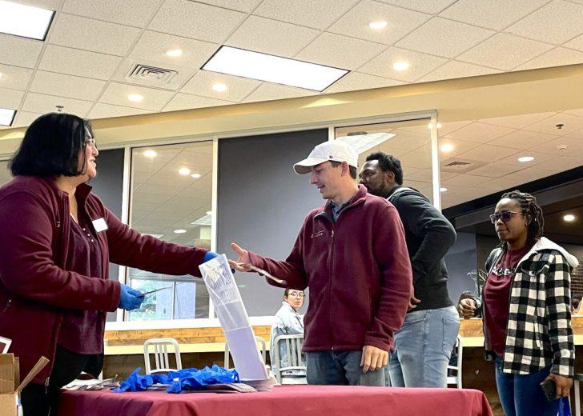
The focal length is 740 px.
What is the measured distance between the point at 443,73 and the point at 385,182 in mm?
3697

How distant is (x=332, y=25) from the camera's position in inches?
222

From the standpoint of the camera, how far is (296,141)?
787 centimetres

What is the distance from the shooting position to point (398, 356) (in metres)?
2.86

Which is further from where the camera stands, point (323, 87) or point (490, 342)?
point (323, 87)

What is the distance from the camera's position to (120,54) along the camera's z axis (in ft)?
20.1

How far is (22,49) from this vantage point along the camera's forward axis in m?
6.02

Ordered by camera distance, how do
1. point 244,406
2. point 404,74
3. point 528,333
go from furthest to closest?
point 404,74, point 528,333, point 244,406

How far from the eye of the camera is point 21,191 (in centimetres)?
180

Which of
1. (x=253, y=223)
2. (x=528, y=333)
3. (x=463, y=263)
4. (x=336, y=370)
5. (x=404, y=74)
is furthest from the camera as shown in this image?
(x=463, y=263)

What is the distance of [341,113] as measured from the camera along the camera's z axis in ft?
24.2

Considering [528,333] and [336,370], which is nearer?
[336,370]

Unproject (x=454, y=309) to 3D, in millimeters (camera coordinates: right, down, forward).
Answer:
(647, 402, 2870)

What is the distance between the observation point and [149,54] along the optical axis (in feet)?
20.1

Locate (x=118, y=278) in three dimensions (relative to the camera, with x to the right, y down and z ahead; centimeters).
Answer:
(-187, 77, 813)

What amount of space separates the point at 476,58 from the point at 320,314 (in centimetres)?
446

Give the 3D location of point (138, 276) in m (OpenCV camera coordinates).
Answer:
(-1.72, 0.78, 8.44)

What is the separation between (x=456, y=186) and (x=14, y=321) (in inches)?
373

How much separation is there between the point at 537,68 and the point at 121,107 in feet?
12.9

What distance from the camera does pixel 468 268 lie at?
1252cm

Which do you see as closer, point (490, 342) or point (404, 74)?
point (490, 342)

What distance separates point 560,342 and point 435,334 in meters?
0.47

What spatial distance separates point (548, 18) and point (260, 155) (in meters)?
3.49
